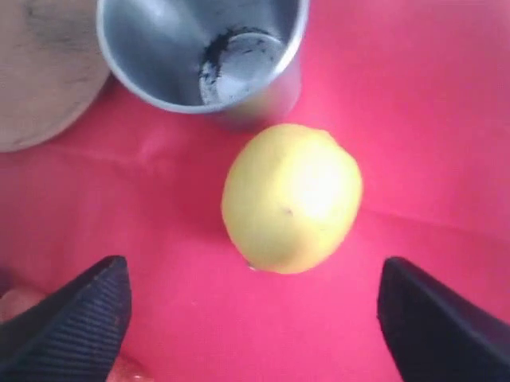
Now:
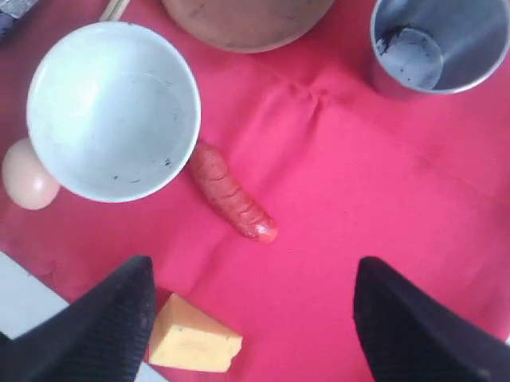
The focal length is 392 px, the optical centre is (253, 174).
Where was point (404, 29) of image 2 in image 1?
[230, 38]
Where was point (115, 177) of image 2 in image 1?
out of view
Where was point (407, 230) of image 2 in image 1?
[341, 315]
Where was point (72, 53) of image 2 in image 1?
out of view
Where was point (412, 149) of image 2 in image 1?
hidden
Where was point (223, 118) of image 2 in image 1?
[41, 240]
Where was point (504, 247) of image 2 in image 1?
[496, 293]
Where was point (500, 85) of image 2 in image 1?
[383, 58]
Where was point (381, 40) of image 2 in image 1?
[208, 64]
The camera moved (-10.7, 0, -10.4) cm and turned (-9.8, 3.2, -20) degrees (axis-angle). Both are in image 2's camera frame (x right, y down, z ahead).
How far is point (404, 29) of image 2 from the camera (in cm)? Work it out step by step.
Same point in image 1: (230, 38)
Lens distortion: small
Corrected for the turn = (230, 38) rotated by (9.8, -3.2, 20) degrees = (270, -45)
Parallax in x = 270 - 404 = -134 px
Pixels from centre = 270 - 253 = 17 px
Depth = (focal length * move right - pixels from centre * move ahead) / parallax = (392 * (-10.7) - 17 * (-10.4)) / (-134) = (-4194.4 - (-176.8)) / (-134) = -4017.6 / (-134) = 30.0 cm
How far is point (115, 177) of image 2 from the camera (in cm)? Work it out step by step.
Same point in image 1: out of view, so can't triangulate
Depth by eye ~ 31.1 cm
